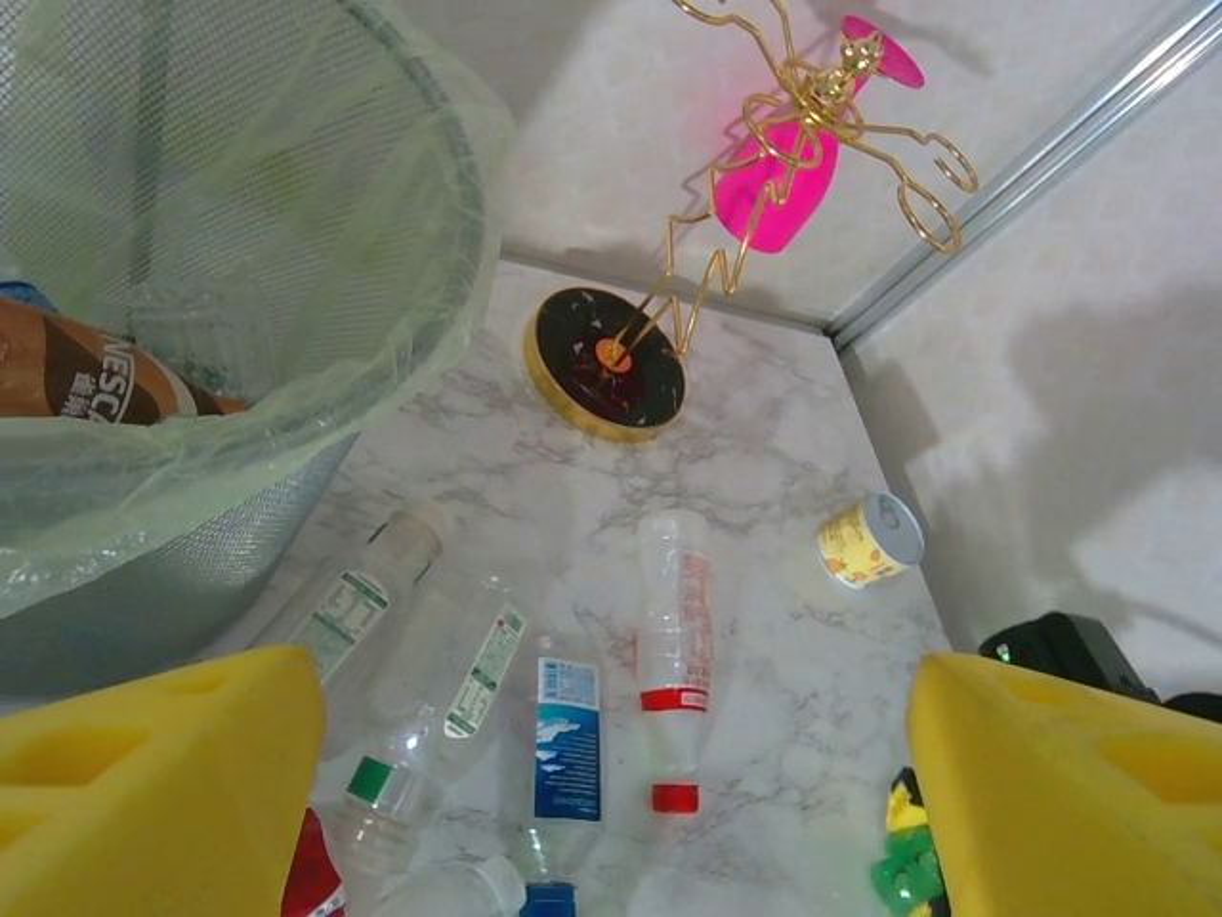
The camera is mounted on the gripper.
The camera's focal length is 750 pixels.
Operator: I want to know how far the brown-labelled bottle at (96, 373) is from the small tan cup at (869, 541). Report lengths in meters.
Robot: 0.575 meters
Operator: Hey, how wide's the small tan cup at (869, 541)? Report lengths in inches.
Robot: 3.8 inches
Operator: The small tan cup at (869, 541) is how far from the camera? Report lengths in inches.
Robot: 25.8 inches
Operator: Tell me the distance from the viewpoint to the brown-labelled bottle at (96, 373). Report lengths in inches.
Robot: 11.4 inches
